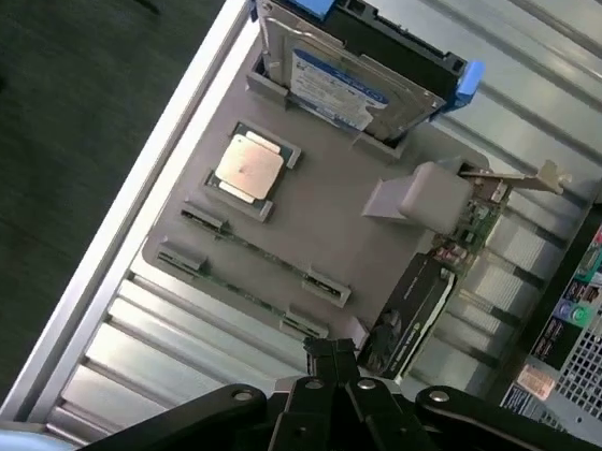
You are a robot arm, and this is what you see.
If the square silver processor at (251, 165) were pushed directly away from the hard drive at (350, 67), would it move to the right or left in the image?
left

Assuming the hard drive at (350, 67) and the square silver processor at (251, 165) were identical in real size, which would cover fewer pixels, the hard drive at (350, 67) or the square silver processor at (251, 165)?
the square silver processor

